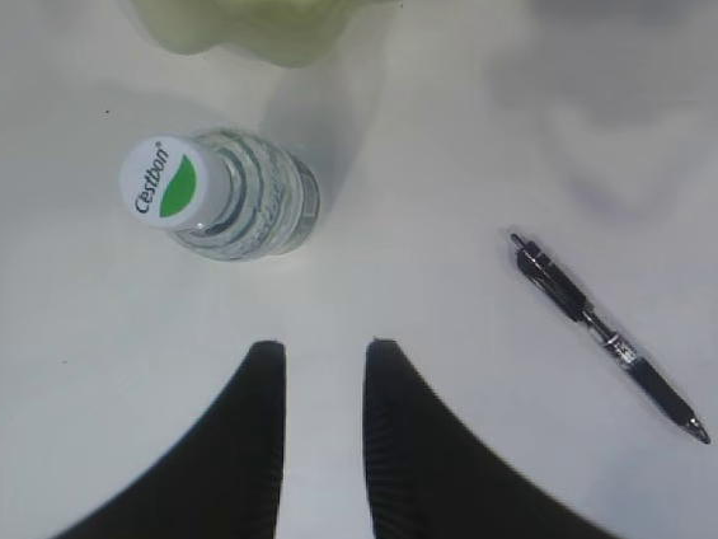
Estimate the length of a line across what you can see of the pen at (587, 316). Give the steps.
Actual span ≈ 14.2 cm
Edges: (517, 247), (711, 440)
Apparent span = √((711 - 517)² + (440 - 247)²) = 274 px
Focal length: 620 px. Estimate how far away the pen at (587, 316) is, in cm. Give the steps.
Distance = focal length × actual span / apparent span = 620 × 14.2 / 274 = 32.1 cm
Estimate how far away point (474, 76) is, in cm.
36.2
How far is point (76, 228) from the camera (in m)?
0.405
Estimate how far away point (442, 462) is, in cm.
7.8
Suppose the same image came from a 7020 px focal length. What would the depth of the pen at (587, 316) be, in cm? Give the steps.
Distance = focal length × actual span / apparent span = 7020 × 14.2 / 274 = 363.8 cm
